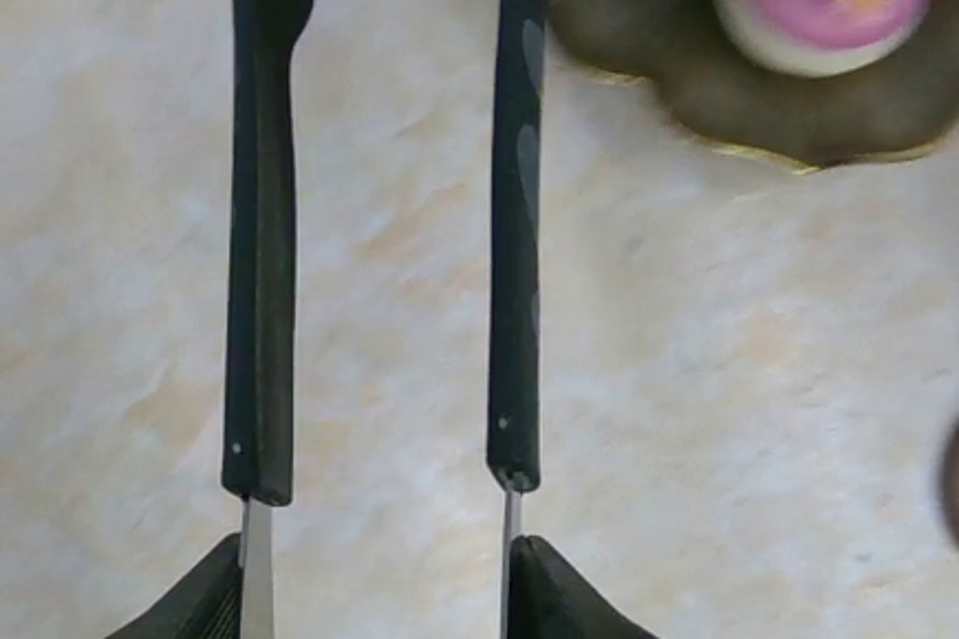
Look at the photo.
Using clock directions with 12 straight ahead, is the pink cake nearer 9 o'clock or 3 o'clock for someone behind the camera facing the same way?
3 o'clock
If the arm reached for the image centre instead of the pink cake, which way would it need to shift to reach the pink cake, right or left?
right
